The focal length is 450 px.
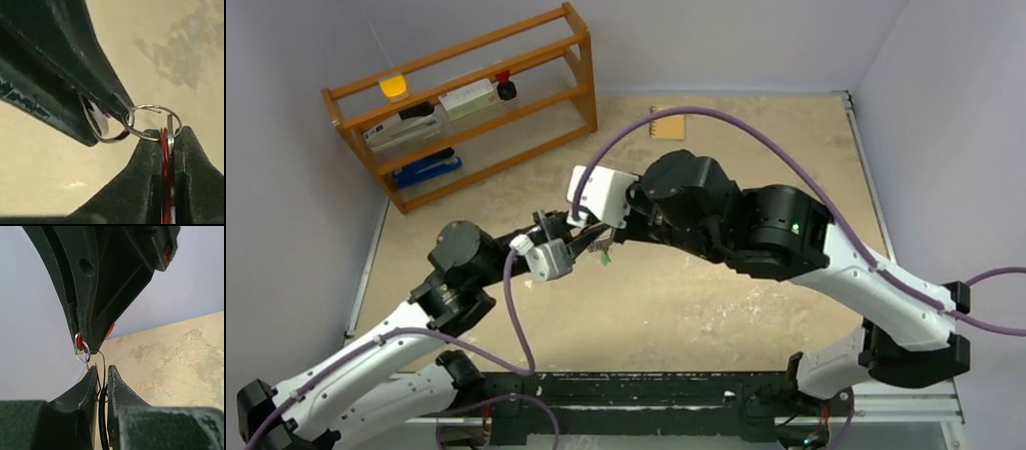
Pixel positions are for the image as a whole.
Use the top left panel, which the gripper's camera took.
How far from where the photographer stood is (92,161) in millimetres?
554

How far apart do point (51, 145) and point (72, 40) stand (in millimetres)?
413

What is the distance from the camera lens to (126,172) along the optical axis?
10.3 cm

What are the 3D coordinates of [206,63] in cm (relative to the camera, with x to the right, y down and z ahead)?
(13.4, -6.9, 62.7)

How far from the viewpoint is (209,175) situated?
9.7cm

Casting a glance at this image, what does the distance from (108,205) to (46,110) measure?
0.059 metres

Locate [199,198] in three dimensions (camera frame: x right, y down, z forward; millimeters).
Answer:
(17, 16, 85)

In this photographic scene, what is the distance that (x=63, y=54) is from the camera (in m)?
0.125

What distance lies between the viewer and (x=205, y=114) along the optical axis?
0.629 metres

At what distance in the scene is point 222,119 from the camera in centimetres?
64.3

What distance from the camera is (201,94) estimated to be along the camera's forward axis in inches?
24.57

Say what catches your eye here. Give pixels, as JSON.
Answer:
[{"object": "small ring", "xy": [152, 115]}, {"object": "red key", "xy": [166, 200]}]

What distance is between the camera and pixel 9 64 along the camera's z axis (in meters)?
0.124

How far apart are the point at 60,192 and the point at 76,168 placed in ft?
0.107

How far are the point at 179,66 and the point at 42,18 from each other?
50.4cm
